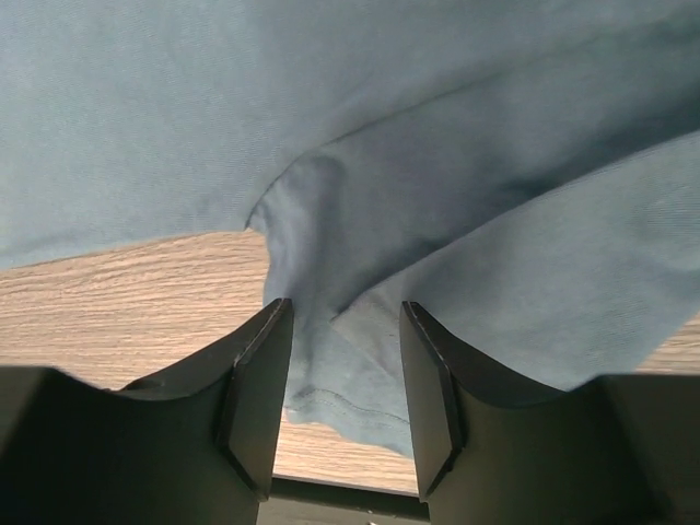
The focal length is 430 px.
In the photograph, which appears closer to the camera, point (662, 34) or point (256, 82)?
point (662, 34)

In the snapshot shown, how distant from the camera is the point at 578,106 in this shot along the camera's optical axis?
113mm

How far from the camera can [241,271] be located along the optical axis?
0.591 feet

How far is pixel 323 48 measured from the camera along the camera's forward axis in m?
0.13

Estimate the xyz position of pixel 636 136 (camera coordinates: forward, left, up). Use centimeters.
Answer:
(11.2, -7.5, 3.3)

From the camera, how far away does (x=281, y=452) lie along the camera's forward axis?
8.69 inches

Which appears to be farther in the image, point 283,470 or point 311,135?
point 283,470

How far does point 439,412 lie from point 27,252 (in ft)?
0.78

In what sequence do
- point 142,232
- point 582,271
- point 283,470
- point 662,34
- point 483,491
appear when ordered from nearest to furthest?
point 483,491, point 662,34, point 582,271, point 142,232, point 283,470

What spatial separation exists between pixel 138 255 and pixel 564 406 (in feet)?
0.65

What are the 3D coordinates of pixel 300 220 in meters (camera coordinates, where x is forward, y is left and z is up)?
(0.154, 0.018, 0.015)

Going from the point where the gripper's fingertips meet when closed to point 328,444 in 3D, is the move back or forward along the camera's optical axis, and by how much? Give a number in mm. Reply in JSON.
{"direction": "forward", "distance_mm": 57}

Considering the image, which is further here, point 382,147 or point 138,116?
point 138,116

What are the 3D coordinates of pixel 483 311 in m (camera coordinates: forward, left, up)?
(0.145, -0.045, -0.017)

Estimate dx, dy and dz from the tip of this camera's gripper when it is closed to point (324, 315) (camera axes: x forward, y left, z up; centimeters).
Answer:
(1.9, 0.8, -0.3)

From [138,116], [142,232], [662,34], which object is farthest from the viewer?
[142,232]

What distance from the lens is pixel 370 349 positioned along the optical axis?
0.17 m

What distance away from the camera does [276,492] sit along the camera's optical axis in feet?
0.78

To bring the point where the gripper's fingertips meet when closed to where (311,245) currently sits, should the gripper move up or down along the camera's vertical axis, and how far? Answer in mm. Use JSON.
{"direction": "up", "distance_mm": 24}

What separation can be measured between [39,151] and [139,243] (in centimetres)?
6.0

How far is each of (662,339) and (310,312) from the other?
118mm

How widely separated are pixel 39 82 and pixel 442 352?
0.630 ft

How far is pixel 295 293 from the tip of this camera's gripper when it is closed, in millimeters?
26

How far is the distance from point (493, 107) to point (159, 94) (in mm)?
119

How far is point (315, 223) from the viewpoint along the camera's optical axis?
0.15 meters

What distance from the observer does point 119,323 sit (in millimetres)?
223

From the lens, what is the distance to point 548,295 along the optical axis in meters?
0.14
